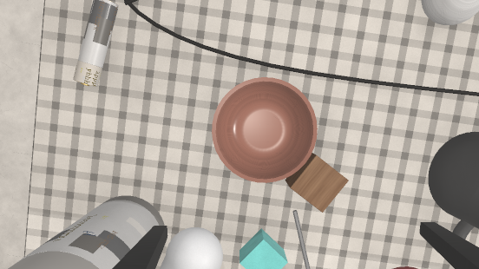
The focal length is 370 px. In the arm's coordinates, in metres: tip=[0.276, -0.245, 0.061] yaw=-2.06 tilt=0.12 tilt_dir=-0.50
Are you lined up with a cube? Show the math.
Cube: at (317, 182)
Where the gripper would land: (264, 166)
Error right in the picture ≈ 0.038 m
Error up in the picture ≈ -0.010 m
Picture right, in the arm's axes = (cos(yaw), sin(yaw)) = (cos(-2.06), sin(-2.06)) = (-0.470, -0.883)
Picture up, in the arm's axes = (-sin(yaw), cos(yaw)) = (0.883, -0.470)
Move = error right * picture right + error up * picture up = 0.038 * (-0.470, -0.883) + (-0.010) * (0.883, -0.470) = (-0.027, -0.029) m
Goal = tip + move = (0.276, -0.245) + (-0.027, -0.029) = (0.249, -0.274) m
Distance to move = sqrt((-0.027)^2 + (-0.029)^2) = 0.040 m
Lined up (within 0.02 m)? 0.040 >= 0.02, so no
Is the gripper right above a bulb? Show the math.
Bulb: at (183, 268)
Where the gripper would land: (264, 166)
Error right in the picture ≈ -0.063 m
Error up in the picture ≈ -0.070 m
Picture right, in the arm's axes = (cos(yaw), sin(yaw)) = (cos(-2.06), sin(-2.06)) = (-0.470, -0.883)
Picture up, in the arm's axes = (-sin(yaw), cos(yaw)) = (0.883, -0.470)
Move = error right * picture right + error up * picture up = -0.063 * (-0.470, -0.883) + (-0.070) * (0.883, -0.470) = (-0.032, 0.089) m
Goal = tip + move = (0.276, -0.245) + (-0.032, 0.089) = (0.244, -0.156) m
Distance to move = sqrt((-0.032)^2 + 0.089^2) = 0.095 m
Lined up (within 0.02 m)? 0.095 >= 0.02, so no
